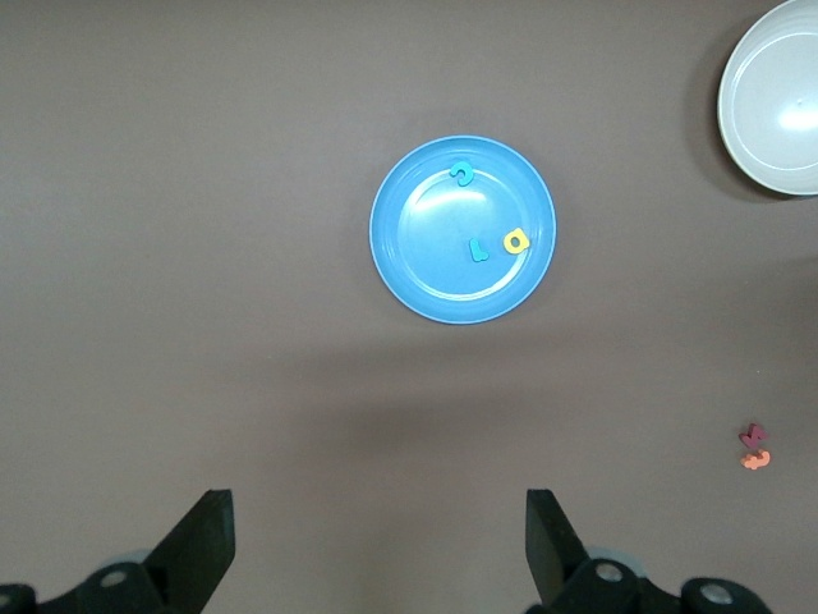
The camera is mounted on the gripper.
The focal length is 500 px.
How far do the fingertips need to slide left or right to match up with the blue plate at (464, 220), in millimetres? Around 66 millimetres to the right.
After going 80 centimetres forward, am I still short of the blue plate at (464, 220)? No.
